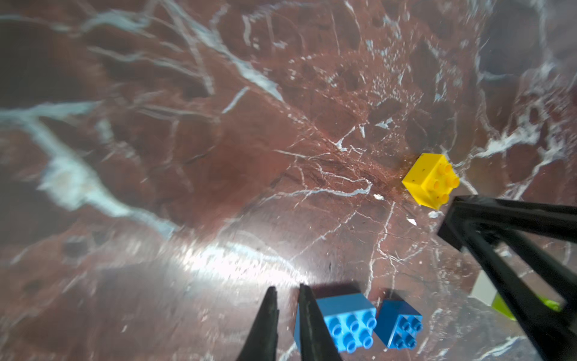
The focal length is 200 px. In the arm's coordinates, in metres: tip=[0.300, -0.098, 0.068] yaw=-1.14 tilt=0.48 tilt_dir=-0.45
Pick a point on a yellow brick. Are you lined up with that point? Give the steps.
Yellow brick: pixel (431, 179)
Where the gripper would land: (259, 242)
Error right in the image ≈ 0.138 m
Error up in the image ≈ 0.037 m
Image right, in the arm's axes = (cos(yaw), sin(yaw)) = (cos(-1.14), sin(-1.14)) = (0.418, -0.909)
Image up, in the arm's axes = (-sin(yaw), cos(yaw)) = (0.909, 0.418)
Move = error right · image right + error up · image up = 0.138 · (0.418, -0.909) + 0.037 · (0.909, 0.418) = (0.091, -0.110) m
Goal = tip + move = (0.300, -0.098) + (0.091, -0.110) = (0.391, -0.208) m
Length of the move = √(0.091² + (-0.110)²) = 0.143 m
Lined up (within 0.02 m)? 0.143 ≥ 0.02, so no
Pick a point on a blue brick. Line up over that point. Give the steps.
Blue brick: pixel (349, 312)
Where the gripper would land: (259, 242)
Error right in the image ≈ 0.065 m
Error up in the image ≈ -0.059 m
Image right, in the arm's axes = (cos(yaw), sin(yaw)) = (cos(-1.14), sin(-1.14)) = (0.418, -0.909)
Image up, in the arm's axes = (-sin(yaw), cos(yaw)) = (0.909, 0.418)
Move = error right · image right + error up · image up = 0.065 · (0.418, -0.909) + (-0.059) · (0.909, 0.418) = (-0.026, -0.084) m
Goal = tip + move = (0.300, -0.098) + (-0.026, -0.084) = (0.274, -0.182) m
Length of the move = √((-0.026)² + (-0.084)²) = 0.088 m
Lined up already (within 0.02 m)? 0.088 ≥ 0.02, so no
